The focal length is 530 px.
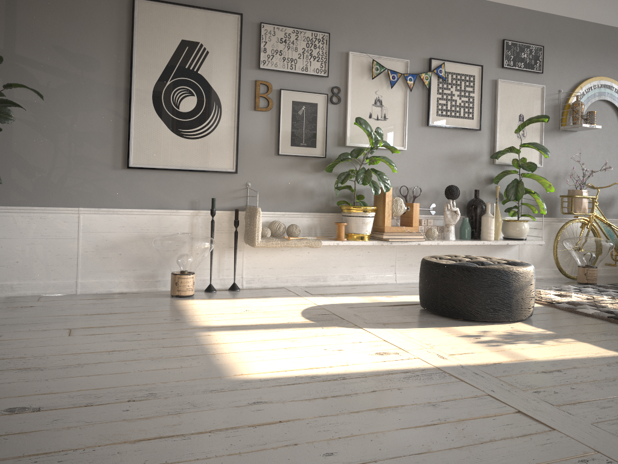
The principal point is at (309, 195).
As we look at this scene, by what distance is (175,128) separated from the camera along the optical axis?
395 centimetres

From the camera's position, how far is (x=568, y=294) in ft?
13.8

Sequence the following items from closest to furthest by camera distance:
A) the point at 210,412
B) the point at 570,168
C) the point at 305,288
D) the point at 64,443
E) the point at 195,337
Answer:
the point at 64,443
the point at 210,412
the point at 195,337
the point at 305,288
the point at 570,168

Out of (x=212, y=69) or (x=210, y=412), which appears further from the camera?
(x=212, y=69)

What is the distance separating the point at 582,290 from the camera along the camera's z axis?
14.5ft

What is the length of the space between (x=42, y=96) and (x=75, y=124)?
697 mm

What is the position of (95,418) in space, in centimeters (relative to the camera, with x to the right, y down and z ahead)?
(-68, 71, 169)

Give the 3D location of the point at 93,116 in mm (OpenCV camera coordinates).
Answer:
(-1517, -558, 3766)

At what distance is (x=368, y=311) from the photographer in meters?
3.44

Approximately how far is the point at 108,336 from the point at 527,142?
419 centimetres

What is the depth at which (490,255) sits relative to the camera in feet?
16.6

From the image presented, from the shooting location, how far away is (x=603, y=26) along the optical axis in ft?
18.3

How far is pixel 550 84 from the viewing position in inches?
209

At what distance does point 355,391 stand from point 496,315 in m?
1.51

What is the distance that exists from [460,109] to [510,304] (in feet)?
7.30

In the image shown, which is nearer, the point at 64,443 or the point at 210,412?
the point at 64,443

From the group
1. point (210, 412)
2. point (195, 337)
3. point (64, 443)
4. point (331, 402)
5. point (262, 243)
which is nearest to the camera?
point (64, 443)

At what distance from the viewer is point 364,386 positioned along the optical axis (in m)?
2.06

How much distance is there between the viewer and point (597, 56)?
5.55 meters

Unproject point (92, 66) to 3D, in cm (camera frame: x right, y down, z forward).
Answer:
(-152, -91, 376)

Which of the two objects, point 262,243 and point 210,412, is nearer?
point 210,412

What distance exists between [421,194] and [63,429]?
12.1ft

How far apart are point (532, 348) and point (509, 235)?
2328mm
